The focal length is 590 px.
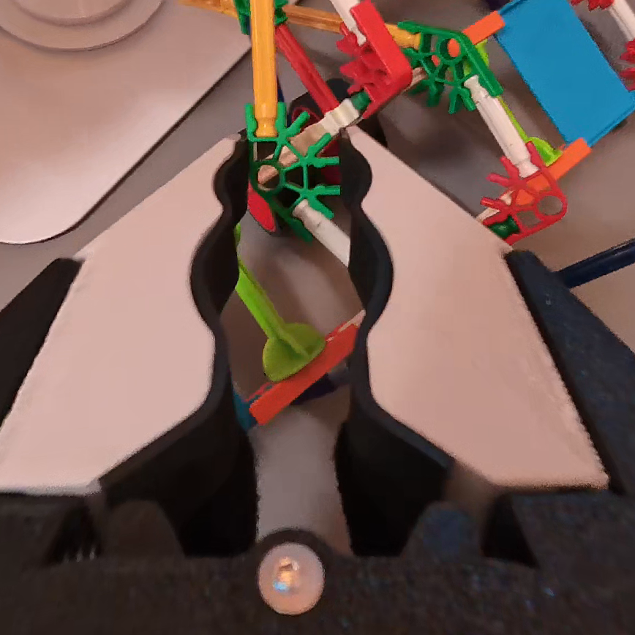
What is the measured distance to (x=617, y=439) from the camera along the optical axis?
0.07 m

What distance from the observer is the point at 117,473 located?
68mm

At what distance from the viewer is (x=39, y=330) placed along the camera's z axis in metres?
0.08

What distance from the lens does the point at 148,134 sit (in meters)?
0.24

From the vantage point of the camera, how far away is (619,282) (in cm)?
25.9

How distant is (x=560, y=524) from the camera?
6.5 centimetres
